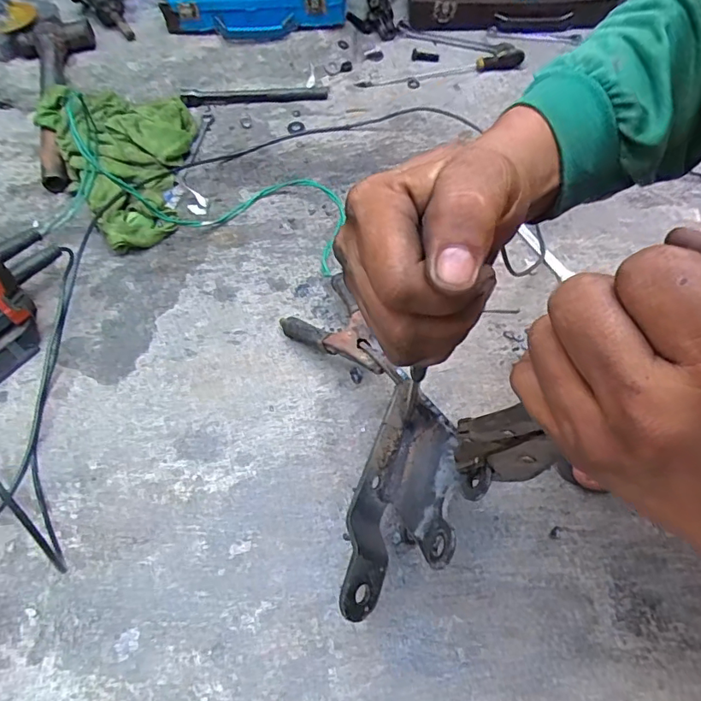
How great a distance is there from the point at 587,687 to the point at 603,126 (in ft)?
1.33

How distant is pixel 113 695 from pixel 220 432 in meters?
0.23

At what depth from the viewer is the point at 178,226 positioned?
0.69m

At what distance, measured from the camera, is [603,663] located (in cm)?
41.2

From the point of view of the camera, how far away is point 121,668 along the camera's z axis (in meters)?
0.43

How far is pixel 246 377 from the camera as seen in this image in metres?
0.57

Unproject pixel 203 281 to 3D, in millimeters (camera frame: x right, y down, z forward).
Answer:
(-183, -86, 650)

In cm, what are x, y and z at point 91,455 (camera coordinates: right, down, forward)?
(-26.5, 10.7, 53.5)

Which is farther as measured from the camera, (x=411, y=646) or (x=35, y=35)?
(x=35, y=35)

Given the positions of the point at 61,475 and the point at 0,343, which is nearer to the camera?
the point at 61,475

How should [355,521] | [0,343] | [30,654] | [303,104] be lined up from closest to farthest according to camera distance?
[355,521] → [30,654] → [0,343] → [303,104]

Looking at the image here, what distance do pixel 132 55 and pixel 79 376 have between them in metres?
0.65

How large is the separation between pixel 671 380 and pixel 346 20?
973mm

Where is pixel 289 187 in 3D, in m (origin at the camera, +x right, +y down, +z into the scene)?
(-0.085, -0.225, 0.722)

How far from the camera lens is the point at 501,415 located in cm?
27.2

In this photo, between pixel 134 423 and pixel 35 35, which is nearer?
pixel 134 423

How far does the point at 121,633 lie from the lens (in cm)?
44.5

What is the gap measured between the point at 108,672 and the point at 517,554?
35.8cm

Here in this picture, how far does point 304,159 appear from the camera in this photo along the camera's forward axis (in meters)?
0.76

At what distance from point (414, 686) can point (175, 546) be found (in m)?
0.24

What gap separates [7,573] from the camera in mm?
481

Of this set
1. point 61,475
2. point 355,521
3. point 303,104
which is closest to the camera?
point 355,521

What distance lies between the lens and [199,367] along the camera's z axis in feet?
1.91
